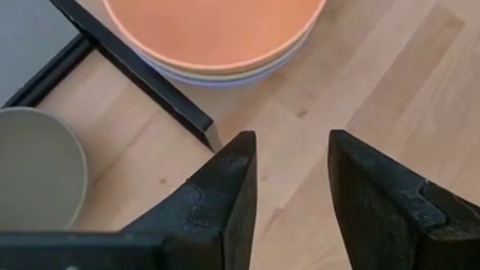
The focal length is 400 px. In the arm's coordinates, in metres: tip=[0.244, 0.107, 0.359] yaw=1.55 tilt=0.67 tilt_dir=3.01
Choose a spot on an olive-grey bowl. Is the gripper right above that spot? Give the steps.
Olive-grey bowl: at (6, 174)
Spot straight below the gripper: (245, 192)
Offset right in the picture ≈ -0.259 m
Offset up in the picture ≈ 0.018 m
Picture right, in the arm's axes = (cos(yaw), sin(yaw)) = (cos(1.55), sin(1.55)) = (0.021, 1.000)
Picture up, in the arm's axes = (-sin(yaw), cos(yaw)) = (-1.000, 0.021)
Move = offset right · picture right + offset up · picture up = -0.259 · (0.021, 1.000) + 0.018 · (-1.000, 0.021) = (-0.023, -0.259) m
Goal = tip + move = (0.244, 0.107) + (-0.023, -0.259) = (0.221, -0.152) m
Distance to move = √((-0.023)² + (-0.259)²) = 0.260 m
Lined up (within 0.02 m)? 0.260 ≥ 0.02, so no
